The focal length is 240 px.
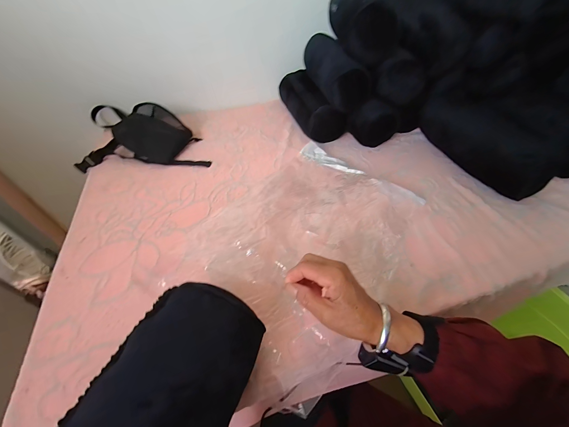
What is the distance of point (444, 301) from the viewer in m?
0.390

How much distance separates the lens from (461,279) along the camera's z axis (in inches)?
16.14

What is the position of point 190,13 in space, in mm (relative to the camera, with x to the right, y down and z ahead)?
(-349, -738, 891)

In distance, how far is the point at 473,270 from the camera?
418 mm

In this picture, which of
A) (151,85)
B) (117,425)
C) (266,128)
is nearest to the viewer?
(117,425)

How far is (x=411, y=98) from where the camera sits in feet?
2.003

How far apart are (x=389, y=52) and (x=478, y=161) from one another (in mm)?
320

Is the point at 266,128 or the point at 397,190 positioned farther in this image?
the point at 266,128

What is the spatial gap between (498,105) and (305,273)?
2.288 ft

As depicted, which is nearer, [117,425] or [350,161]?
[117,425]

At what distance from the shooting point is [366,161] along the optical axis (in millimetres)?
632

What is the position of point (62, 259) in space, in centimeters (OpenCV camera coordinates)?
(-39.1, 8.1, 42.5)

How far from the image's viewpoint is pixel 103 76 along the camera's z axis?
82.4 cm

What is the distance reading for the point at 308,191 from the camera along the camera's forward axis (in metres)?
0.512

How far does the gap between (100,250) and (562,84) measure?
110.7cm

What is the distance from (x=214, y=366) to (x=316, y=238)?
235mm

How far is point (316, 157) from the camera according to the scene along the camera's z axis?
1.963ft

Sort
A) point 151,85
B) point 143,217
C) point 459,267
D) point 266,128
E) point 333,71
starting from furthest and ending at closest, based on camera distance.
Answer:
point 151,85
point 266,128
point 333,71
point 143,217
point 459,267

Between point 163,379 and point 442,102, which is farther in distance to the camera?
point 442,102

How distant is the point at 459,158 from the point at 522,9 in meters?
0.336

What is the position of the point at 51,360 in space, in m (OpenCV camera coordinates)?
(-0.312, 0.196, 0.323)

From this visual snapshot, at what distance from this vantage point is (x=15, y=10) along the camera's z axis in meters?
0.633

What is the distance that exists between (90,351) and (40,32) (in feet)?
2.933
